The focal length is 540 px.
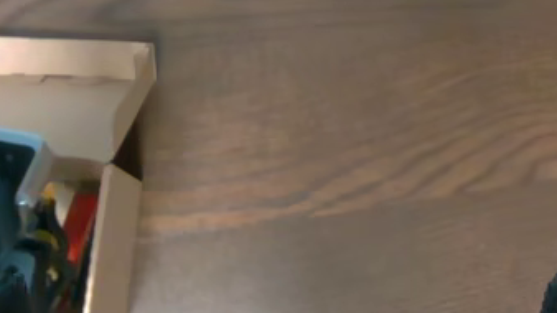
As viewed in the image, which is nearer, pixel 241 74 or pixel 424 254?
pixel 424 254

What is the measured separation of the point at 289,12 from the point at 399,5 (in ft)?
0.394

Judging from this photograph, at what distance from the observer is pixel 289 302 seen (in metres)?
0.508

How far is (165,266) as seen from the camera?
518 millimetres

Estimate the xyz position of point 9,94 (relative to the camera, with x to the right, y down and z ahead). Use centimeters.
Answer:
(-26.7, -6.2, 52.7)

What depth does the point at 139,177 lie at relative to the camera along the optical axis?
21.14 inches

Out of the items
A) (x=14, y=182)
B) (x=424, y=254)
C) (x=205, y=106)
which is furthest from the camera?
(x=205, y=106)

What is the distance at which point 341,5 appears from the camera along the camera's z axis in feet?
1.873

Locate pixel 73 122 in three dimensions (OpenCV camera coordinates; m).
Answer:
(-0.183, -0.031, 0.476)

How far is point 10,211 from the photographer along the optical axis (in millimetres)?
275

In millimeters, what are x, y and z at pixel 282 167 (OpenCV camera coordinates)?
(4, 10, 535)

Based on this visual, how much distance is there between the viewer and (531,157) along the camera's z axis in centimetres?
53.0

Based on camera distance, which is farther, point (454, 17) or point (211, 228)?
point (454, 17)

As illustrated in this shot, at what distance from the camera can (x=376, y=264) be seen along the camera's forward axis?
1.684 ft

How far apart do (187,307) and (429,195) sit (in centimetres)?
25.4

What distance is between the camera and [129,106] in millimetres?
489

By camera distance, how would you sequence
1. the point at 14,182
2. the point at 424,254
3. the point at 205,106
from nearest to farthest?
the point at 14,182
the point at 424,254
the point at 205,106

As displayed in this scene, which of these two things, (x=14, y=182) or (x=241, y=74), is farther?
(x=241, y=74)

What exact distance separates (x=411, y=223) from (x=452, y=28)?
21.3cm

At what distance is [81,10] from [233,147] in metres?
0.231

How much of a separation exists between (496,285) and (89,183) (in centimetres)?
39.9

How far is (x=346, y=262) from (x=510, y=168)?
0.187 metres

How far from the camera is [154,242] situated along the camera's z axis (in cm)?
52.3
